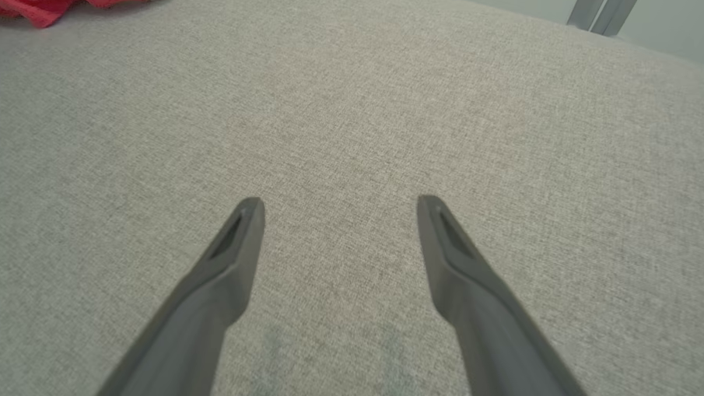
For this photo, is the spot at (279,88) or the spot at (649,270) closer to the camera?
the spot at (649,270)

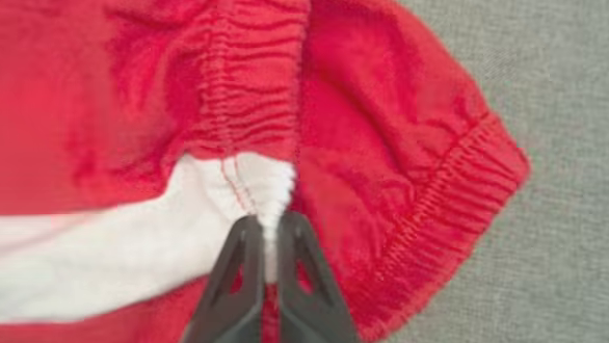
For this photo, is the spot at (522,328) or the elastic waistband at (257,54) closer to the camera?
the elastic waistband at (257,54)

